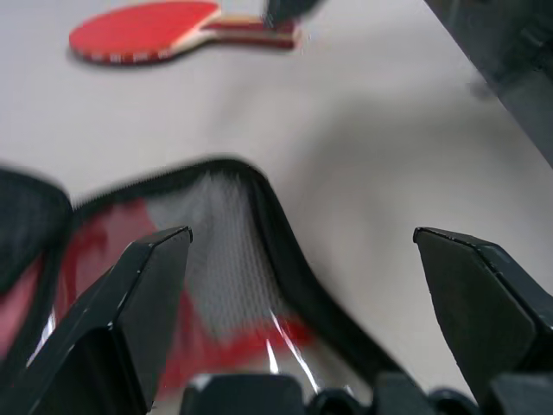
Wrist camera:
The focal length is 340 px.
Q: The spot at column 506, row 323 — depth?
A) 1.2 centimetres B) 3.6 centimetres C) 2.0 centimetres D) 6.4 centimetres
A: D
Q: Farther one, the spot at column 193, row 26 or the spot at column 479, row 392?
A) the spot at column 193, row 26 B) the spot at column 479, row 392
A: A
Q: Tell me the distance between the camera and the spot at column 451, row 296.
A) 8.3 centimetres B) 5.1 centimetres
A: A
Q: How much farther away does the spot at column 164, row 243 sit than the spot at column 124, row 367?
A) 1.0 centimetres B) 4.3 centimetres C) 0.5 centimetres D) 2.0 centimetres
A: D
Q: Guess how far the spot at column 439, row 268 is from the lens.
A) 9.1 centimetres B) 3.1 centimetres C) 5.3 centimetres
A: A
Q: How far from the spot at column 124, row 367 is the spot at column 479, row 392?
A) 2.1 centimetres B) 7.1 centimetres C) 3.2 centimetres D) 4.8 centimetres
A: B
